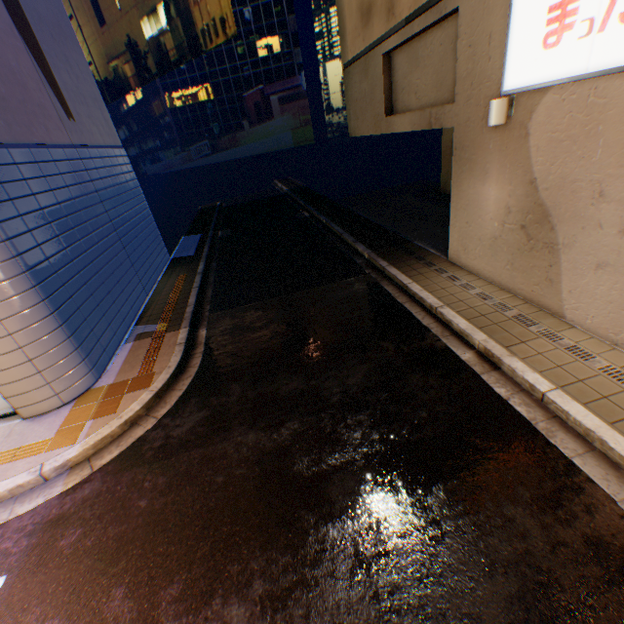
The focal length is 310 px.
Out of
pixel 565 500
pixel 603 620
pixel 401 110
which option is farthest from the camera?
pixel 401 110

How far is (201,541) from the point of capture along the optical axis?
3.73 metres

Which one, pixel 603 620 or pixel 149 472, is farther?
pixel 149 472

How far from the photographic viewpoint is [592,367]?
4.70m

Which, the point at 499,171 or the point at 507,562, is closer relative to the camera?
the point at 507,562

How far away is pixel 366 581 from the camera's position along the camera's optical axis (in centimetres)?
314

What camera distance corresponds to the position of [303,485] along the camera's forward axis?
4.11 metres

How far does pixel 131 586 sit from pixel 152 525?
0.63m

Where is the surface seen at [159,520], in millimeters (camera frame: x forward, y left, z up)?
(4043, 1977, -2697)

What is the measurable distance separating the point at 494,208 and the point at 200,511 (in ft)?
25.1

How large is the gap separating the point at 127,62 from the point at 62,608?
4133 centimetres

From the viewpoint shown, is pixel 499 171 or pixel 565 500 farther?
pixel 499 171

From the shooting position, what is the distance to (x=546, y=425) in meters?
4.23

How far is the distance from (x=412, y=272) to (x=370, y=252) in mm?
2248

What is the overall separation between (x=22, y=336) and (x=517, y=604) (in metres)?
7.65

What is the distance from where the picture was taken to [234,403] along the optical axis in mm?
5664

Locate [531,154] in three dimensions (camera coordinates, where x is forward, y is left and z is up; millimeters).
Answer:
(5508, -3881, 2780)

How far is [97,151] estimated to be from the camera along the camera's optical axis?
9.50 m

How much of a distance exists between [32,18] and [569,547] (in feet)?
47.4

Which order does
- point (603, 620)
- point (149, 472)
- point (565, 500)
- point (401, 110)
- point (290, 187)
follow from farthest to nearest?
point (290, 187) → point (401, 110) → point (149, 472) → point (565, 500) → point (603, 620)

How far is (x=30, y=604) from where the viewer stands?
3471 mm

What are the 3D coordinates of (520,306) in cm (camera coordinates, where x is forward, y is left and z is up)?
(633, -422, 11)

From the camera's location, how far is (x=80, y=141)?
860 centimetres
